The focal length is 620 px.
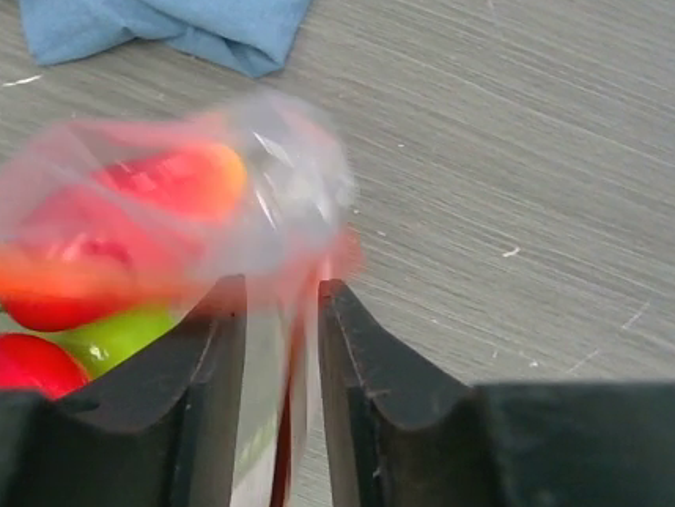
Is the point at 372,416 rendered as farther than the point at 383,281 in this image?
No

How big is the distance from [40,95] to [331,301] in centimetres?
34.0

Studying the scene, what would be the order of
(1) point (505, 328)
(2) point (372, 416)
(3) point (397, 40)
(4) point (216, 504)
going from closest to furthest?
1. (2) point (372, 416)
2. (4) point (216, 504)
3. (1) point (505, 328)
4. (3) point (397, 40)

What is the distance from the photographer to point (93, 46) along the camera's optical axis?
15.01 inches

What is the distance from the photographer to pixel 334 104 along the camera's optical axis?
419mm

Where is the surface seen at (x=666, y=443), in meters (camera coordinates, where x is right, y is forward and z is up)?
(0.017, 0.035, -0.010)

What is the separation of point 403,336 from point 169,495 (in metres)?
0.34

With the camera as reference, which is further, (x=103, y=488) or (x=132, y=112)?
(x=132, y=112)

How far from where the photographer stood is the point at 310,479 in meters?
0.36

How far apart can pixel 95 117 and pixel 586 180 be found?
1.104 ft

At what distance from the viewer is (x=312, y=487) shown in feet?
1.20

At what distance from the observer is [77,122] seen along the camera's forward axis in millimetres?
384

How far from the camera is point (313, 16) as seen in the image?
43.1cm

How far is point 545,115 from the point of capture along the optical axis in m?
0.45

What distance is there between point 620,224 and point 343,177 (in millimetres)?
195

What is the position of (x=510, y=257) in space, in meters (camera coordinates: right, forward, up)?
(0.113, 0.418, -0.002)

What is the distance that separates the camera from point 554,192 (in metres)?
0.43

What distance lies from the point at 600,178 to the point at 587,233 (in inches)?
1.68

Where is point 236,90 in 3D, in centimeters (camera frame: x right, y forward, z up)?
(-6.8, 40.9, 11.0)

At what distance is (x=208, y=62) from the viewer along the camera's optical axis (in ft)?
1.34

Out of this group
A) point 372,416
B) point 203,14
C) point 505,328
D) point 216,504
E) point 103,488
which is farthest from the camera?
point 505,328

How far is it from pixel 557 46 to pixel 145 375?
1.491 feet

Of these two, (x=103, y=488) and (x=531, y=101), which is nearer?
(x=103, y=488)
